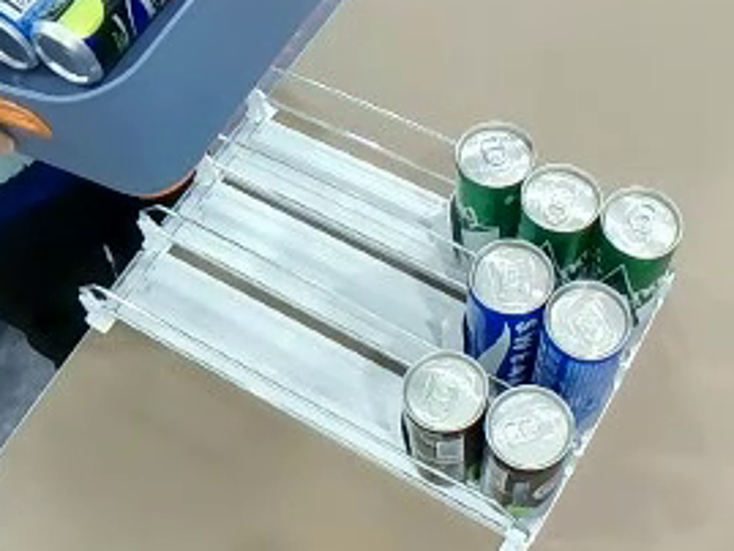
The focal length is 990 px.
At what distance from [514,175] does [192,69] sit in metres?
0.220

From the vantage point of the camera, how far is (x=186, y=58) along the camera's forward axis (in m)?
0.513

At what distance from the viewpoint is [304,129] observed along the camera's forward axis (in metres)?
0.826

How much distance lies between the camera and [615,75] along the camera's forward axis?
834 mm

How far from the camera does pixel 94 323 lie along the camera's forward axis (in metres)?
0.745

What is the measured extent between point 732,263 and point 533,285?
0.810 ft

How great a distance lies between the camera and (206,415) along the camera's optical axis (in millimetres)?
708

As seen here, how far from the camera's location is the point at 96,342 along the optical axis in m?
0.743

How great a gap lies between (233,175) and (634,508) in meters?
0.412

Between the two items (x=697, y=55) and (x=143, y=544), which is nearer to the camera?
(x=143, y=544)

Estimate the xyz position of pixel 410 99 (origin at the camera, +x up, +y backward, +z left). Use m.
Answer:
(0.151, -0.834, -0.039)

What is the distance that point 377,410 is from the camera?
2.283ft

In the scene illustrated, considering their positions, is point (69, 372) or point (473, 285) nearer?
point (473, 285)

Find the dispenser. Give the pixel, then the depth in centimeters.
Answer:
(271,260), 76.2 centimeters

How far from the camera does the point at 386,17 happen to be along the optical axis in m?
0.880

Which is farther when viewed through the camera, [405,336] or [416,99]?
[416,99]

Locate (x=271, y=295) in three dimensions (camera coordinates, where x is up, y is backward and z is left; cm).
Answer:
(-1.5, -75.0, 7.3)

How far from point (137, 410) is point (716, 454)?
427 millimetres
